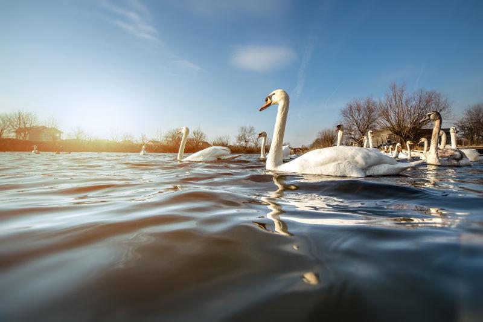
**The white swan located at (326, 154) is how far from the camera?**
About 66.6 inches from the camera.

